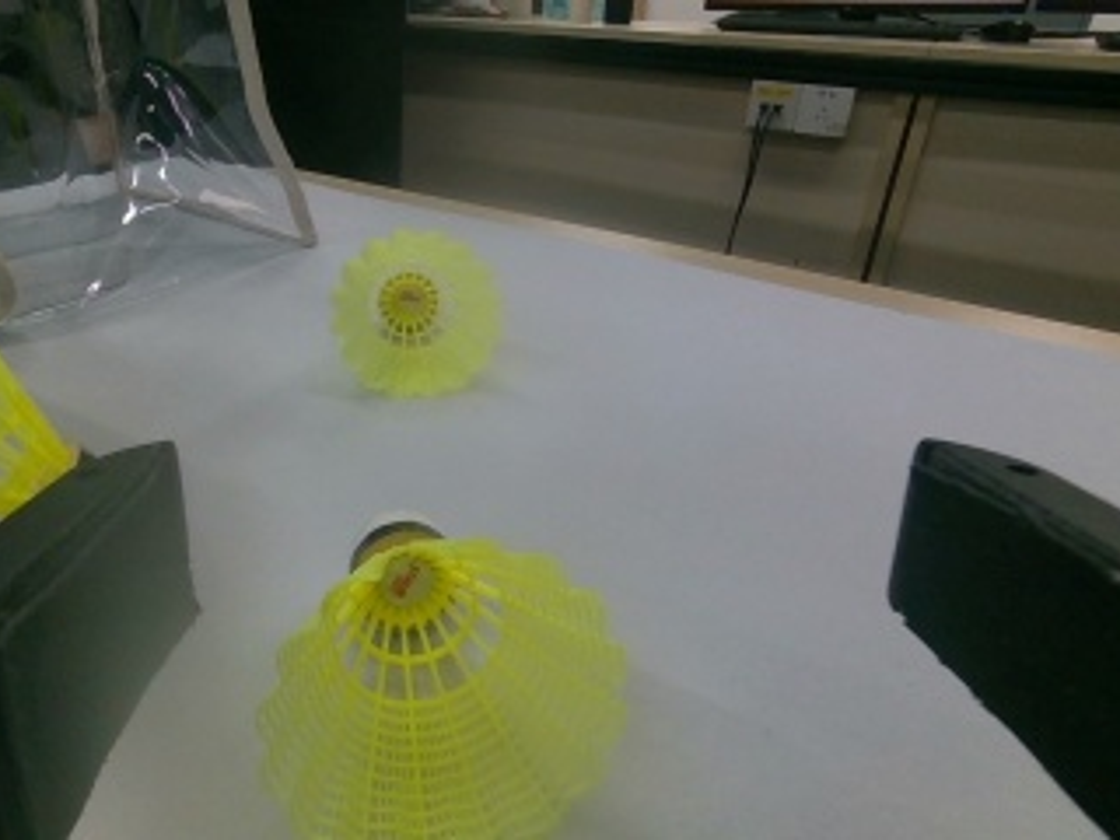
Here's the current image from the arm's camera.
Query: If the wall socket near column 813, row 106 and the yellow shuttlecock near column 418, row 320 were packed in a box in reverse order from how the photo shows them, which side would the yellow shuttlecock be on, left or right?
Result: Right.
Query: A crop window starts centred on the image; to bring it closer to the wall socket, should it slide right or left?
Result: Right.
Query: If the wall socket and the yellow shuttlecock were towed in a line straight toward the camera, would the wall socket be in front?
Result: No.
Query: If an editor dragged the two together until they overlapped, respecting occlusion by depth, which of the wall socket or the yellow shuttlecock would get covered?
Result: The wall socket.
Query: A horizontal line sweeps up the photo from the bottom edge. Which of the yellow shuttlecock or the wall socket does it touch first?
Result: The yellow shuttlecock.
